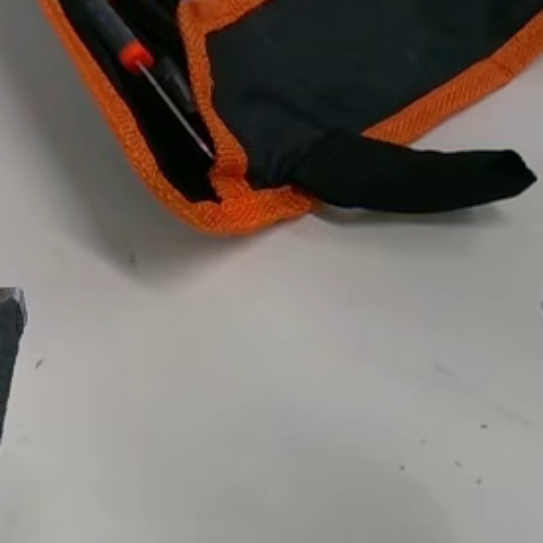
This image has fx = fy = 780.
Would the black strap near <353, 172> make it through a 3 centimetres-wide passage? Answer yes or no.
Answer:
yes
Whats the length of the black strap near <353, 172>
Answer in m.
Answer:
About 0.057 metres, I think.
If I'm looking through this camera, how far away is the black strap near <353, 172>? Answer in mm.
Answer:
Depth: 191 millimetres.
